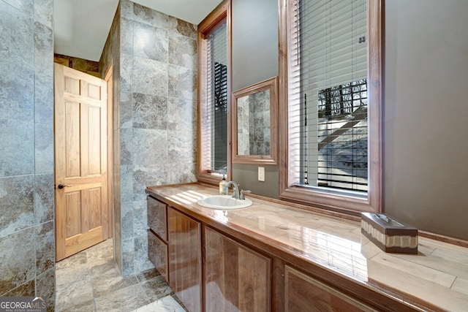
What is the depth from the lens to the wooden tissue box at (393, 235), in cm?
80.3
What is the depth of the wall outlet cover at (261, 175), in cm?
176.1
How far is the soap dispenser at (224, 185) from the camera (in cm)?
195.8
